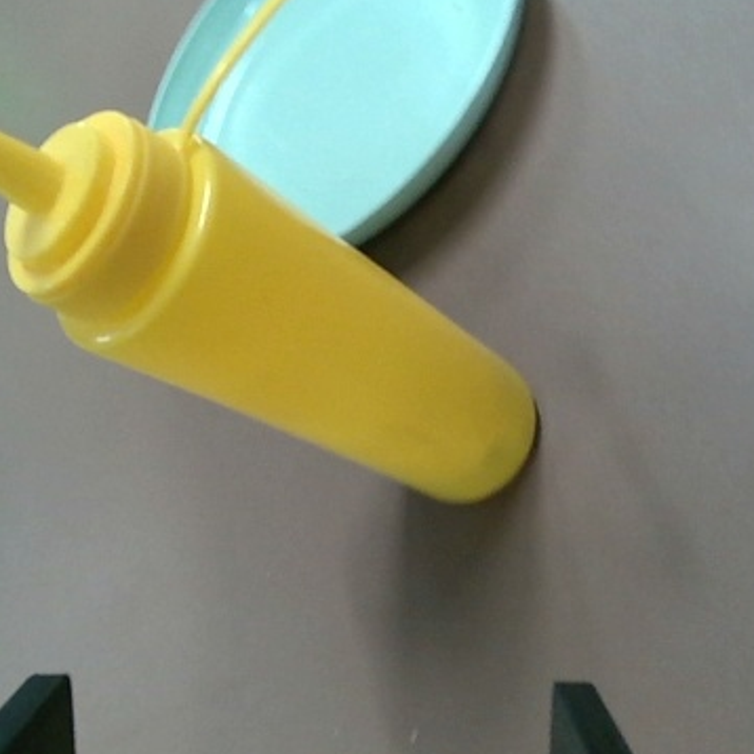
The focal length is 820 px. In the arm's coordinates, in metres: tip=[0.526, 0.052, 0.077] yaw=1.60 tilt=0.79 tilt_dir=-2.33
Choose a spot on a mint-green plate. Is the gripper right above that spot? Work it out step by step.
Mint-green plate: pixel (365, 83)
Going straight down, the gripper lands at: (500, 710)
Error right in the picture ≈ -0.040 m
Error up in the picture ≈ 0.247 m
Picture right, in the arm's axes = (cos(yaw), sin(yaw)) = (cos(1.60), sin(1.60)) = (-0.029, 1.000)
Picture up, in the arm's axes = (-sin(yaw), cos(yaw)) = (-1.000, -0.029)
Move = error right · picture right + error up · picture up = -0.040 · (-0.029, 1.000) + 0.247 · (-1.000, -0.029) = (-0.246, -0.047) m
Target = tip + move = (0.526, 0.052) + (-0.246, -0.047) = (0.280, 0.005) m
Length of the move = √((-0.246)² + (-0.047)²) = 0.250 m
Lined up (within 0.02 m)? 0.250 ≥ 0.02, so no
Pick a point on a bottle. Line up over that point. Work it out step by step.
Bottle: pixel (169, 262)
Going straight down, the gripper lands at: (500, 710)
Error right in the picture ≈ 0.010 m (measured parallel to the ground, though from here the point appears left of the landing spot)
Error up in the picture ≈ 0.071 m
Picture right, in the arm's axes = (cos(yaw), sin(yaw)) = (cos(1.60), sin(1.60)) = (-0.029, 1.000)
Picture up, in the arm's axes = (-sin(yaw), cos(yaw)) = (-1.000, -0.029)
Move = error right · picture right + error up · picture up = 0.010 · (-0.029, 1.000) + 0.071 · (-1.000, -0.029) = (-0.071, 0.008) m
Target = tip + move = (0.526, 0.052) + (-0.071, 0.008) = (0.455, 0.060) m
Length of the move = √((-0.071)² + 0.008²) = 0.071 m
Lined up before moving (within 0.02 m)? 0.071 ≥ 0.02, so no
